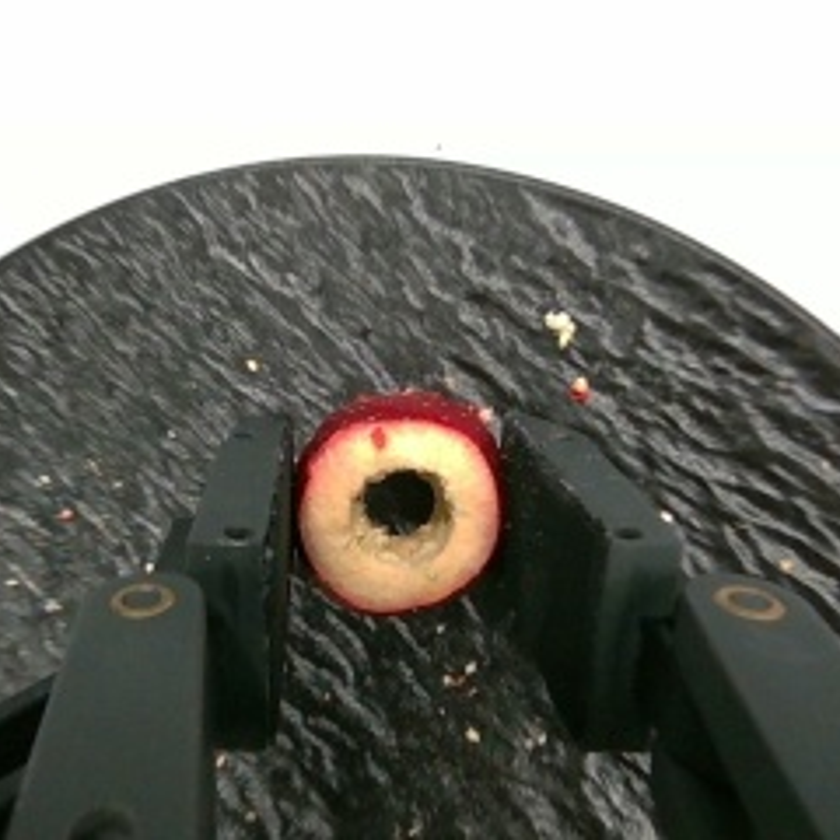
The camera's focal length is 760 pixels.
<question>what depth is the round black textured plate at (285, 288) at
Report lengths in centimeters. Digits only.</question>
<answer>13</answer>
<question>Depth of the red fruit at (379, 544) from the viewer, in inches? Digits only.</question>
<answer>3</answer>
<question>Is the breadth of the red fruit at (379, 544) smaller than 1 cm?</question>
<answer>No.</answer>
